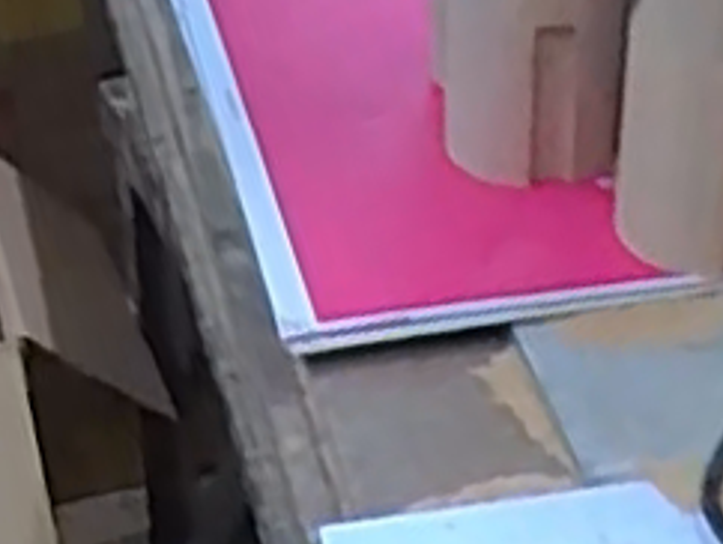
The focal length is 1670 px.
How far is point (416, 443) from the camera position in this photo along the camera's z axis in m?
0.650

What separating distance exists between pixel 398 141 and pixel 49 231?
0.379 metres

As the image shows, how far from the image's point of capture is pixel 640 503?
0.598 metres

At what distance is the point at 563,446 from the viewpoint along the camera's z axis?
0.640m

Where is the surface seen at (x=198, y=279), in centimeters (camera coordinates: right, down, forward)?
(-7.9, 0.4, 80.6)

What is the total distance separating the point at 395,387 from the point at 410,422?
22 mm

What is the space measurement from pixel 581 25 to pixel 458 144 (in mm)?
96

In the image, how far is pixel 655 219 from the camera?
0.715m

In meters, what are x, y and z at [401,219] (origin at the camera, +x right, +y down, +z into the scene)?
(0.019, -0.025, 0.784)

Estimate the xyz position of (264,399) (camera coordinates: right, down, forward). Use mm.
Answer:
(-39, 51, 678)

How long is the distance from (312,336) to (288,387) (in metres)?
0.025

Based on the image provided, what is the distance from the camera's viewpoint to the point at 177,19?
3.139 ft

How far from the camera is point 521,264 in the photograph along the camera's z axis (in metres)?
0.726

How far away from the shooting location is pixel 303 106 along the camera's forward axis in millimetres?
891

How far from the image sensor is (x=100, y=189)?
1.444 metres

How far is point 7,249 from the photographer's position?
3.733 ft
